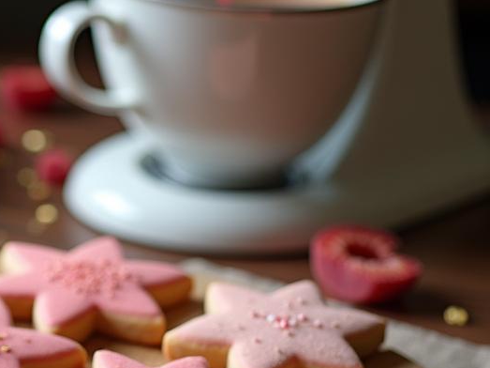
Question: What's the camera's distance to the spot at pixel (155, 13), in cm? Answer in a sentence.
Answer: From the viewpoint of this photo, the spot at pixel (155, 13) is 83.6 centimetres away.

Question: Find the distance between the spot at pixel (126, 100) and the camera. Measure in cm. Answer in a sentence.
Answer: Measured from the camera, the spot at pixel (126, 100) is 86.1 centimetres away.

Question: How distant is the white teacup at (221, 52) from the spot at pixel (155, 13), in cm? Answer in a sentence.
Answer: Measured in 3D, the distance from the spot at pixel (155, 13) to the white teacup at (221, 52) is 3.1 centimetres.

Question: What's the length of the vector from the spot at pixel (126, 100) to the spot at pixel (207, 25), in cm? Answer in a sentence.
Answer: The spot at pixel (126, 100) and the spot at pixel (207, 25) are 5.3 centimetres apart.

